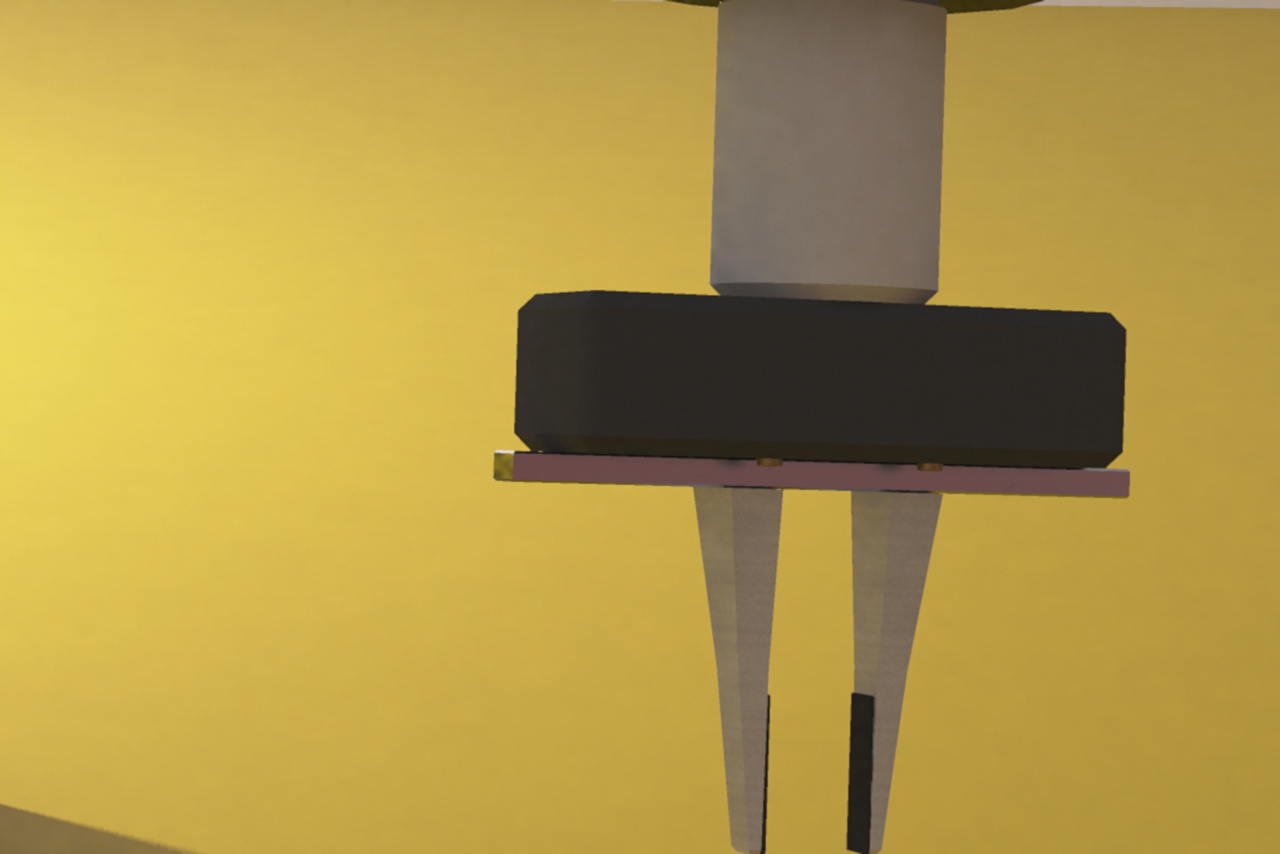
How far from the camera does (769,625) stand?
2.739 ft

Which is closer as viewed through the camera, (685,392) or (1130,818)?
(685,392)

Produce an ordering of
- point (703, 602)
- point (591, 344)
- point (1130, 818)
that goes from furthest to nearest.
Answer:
point (703, 602)
point (1130, 818)
point (591, 344)

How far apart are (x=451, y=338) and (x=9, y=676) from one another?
0.872 m

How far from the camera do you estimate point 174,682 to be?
2.149 m

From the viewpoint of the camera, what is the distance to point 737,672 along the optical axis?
83.4 centimetres

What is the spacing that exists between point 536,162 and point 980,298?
0.645m

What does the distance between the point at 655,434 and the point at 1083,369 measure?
0.299 ft

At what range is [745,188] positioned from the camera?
2.724 feet

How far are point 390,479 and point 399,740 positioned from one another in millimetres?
526

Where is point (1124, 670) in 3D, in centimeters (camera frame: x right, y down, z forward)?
(25.3, 12.7, 222.3)

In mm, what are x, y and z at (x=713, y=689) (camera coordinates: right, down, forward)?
(37, 134, 2167)

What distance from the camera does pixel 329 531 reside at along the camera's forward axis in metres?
2.451

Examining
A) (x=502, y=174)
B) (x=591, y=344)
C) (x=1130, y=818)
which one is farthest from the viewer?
(x=502, y=174)

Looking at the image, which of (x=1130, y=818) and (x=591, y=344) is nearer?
(x=591, y=344)

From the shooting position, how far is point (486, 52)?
435.2cm

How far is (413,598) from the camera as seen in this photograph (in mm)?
2317

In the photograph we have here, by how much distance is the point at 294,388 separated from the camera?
2811mm

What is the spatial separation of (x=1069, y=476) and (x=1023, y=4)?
9.5 centimetres

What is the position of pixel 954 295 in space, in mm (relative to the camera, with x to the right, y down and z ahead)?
(236, -99, 3188)

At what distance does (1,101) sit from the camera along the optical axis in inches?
155.31

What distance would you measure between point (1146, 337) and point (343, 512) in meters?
0.788
